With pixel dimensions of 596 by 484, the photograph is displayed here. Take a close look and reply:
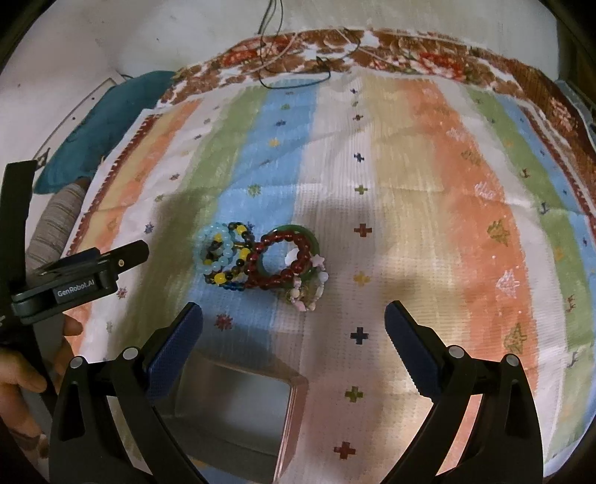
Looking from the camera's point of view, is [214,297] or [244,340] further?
[214,297]

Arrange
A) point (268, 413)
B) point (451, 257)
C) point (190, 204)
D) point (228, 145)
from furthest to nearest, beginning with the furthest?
1. point (228, 145)
2. point (190, 204)
3. point (451, 257)
4. point (268, 413)

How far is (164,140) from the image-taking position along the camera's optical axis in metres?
0.464

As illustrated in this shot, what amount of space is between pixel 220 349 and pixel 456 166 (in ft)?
1.290

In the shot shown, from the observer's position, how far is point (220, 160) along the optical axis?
0.364 meters

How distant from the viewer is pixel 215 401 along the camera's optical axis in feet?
0.599

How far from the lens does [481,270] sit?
196 millimetres

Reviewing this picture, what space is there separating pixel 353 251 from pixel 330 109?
11.67 inches

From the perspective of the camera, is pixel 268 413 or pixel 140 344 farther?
pixel 140 344

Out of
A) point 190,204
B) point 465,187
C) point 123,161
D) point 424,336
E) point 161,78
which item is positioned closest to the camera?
point 424,336

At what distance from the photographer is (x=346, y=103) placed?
1.246 feet

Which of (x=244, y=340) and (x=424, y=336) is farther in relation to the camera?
(x=244, y=340)

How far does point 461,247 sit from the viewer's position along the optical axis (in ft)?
0.700

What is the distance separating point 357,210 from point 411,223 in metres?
0.065

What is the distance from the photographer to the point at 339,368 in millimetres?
184

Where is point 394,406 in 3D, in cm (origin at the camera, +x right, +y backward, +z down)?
(8.6, -15.3, 14.6)

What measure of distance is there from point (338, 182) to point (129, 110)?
0.806m

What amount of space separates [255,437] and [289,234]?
0.733ft

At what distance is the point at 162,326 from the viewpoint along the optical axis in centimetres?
23.2

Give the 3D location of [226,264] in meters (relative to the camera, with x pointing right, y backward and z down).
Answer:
(-0.084, -0.261, 0.025)

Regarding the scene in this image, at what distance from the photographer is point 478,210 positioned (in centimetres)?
22.7

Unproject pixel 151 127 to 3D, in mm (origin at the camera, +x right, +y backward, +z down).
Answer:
(-462, -548, -368)

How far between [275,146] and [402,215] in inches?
9.02
